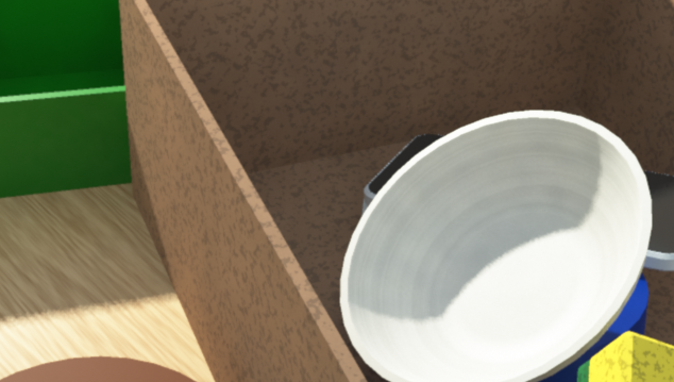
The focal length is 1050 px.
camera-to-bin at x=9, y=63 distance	57 cm.
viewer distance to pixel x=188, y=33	46 cm.
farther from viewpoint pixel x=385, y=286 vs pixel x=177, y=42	Pixel x=177, y=42.
